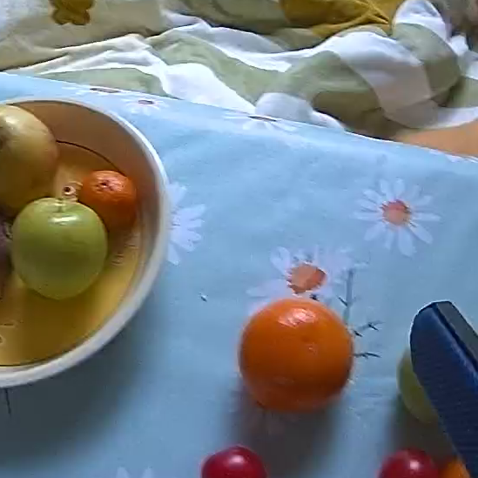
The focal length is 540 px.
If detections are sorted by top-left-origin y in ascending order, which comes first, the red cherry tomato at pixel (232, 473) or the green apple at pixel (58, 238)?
the green apple
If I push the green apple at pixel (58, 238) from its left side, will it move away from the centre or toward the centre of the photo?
toward the centre
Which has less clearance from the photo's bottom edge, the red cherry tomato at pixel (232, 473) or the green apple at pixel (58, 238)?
the red cherry tomato
